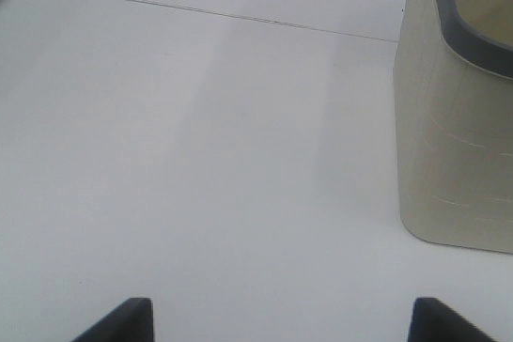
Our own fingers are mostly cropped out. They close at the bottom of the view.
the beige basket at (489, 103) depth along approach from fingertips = 21.3 centimetres.
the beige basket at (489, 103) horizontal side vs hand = Right.
